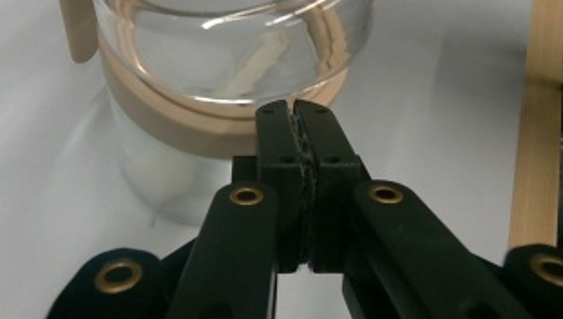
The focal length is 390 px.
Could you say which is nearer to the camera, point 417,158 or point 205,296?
point 205,296

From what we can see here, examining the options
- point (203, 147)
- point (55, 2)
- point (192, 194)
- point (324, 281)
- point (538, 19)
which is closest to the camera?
point (203, 147)

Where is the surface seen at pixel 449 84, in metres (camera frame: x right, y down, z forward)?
(0.117, -0.052, 0.276)

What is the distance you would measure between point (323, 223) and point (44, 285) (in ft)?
0.44

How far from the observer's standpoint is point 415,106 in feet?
0.85

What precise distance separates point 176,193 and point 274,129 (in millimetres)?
92

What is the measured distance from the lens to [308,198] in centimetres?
8.5

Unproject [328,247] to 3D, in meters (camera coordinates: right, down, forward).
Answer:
(0.010, 0.019, 0.085)

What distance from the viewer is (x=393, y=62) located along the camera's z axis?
0.889ft

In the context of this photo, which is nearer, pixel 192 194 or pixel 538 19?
pixel 192 194

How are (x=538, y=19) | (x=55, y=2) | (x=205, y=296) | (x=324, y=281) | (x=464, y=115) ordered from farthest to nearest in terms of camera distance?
(x=538, y=19), (x=464, y=115), (x=55, y=2), (x=324, y=281), (x=205, y=296)

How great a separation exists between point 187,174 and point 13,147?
3.48 inches

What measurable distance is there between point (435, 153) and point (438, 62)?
77mm

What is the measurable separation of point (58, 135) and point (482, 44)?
11.76 inches

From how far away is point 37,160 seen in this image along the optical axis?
178 mm

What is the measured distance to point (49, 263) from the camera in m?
0.16

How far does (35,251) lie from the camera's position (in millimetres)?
162

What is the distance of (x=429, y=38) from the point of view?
291mm

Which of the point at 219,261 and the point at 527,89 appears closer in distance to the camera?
the point at 219,261

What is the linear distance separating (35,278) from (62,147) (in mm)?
60

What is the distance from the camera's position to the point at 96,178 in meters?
0.18

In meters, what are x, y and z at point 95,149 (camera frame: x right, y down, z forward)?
(-0.091, -0.005, 0.188)

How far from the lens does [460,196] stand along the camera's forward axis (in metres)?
0.24
